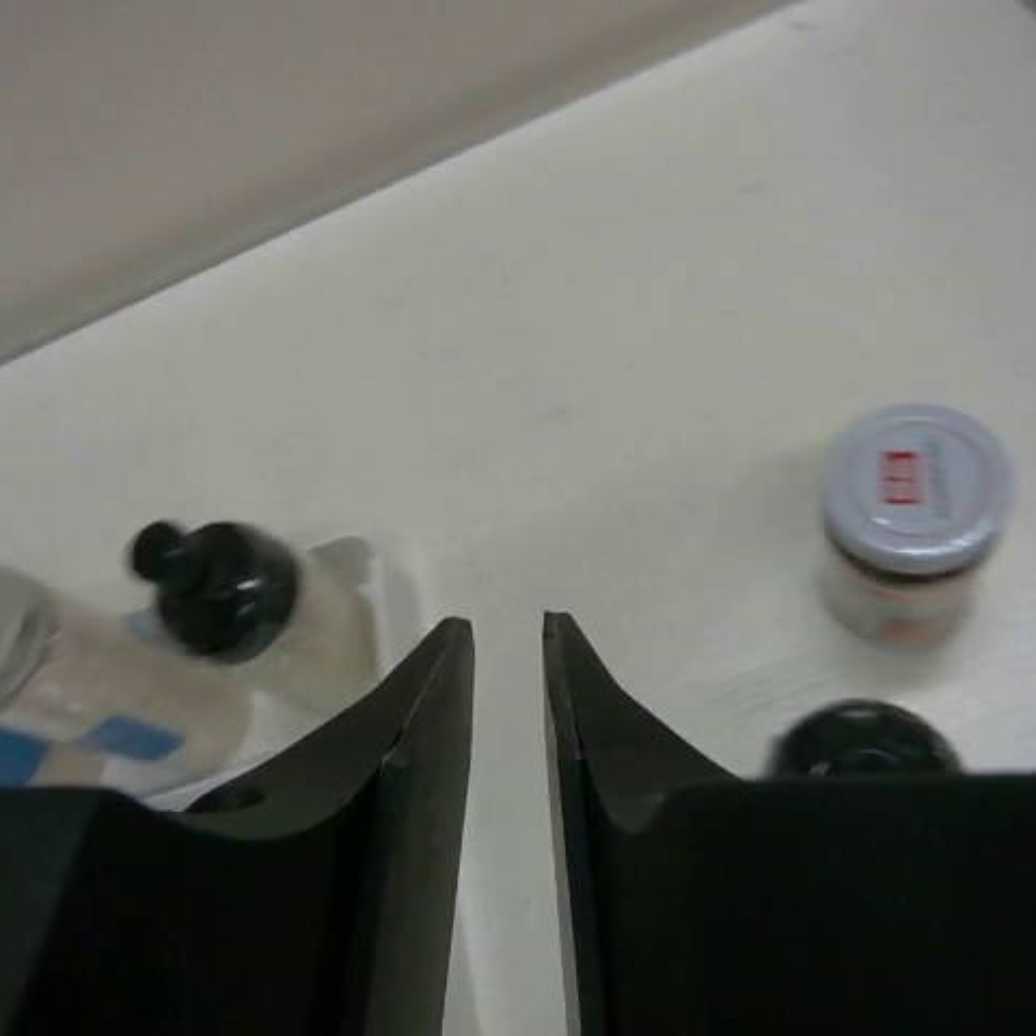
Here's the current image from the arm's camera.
Input: Please work out how wide the round silver-lidded jar @ (922, 480) is. Round it.
Output: 0.06 metres.
Input: What is the depth value of the blue label @ (130, 739)? Round it.
Output: 0.38 metres.
Input: Depth to the round silver-lidded jar @ (922, 480), please. Round it.
Output: 0.29 metres.
